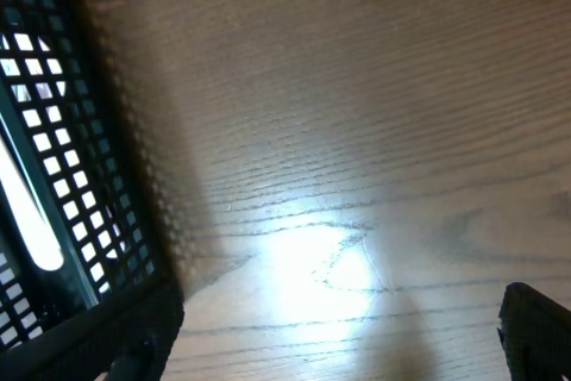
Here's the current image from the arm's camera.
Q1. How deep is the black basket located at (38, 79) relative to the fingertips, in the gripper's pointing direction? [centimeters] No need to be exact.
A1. 12 centimetres

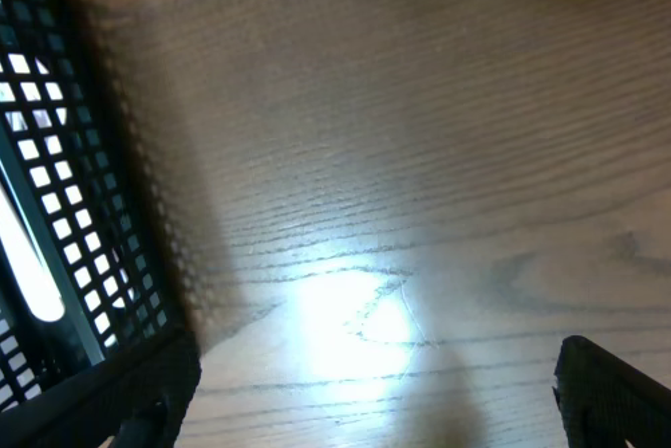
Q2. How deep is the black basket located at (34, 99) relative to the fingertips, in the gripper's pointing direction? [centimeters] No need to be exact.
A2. 12 centimetres

